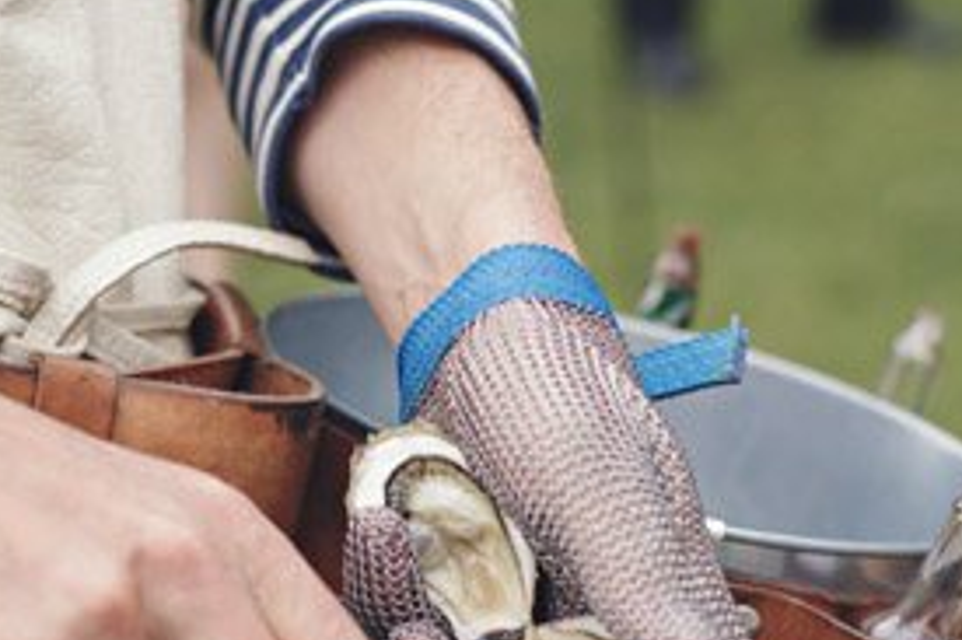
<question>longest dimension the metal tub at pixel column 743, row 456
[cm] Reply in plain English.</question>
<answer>Around 26.7 cm long.</answer>
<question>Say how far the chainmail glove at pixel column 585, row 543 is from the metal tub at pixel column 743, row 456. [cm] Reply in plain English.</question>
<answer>The distance is about 27.8 cm.</answer>
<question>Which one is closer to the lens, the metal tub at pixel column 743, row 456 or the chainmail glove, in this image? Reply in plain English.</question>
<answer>It's the chainmail glove.</answer>
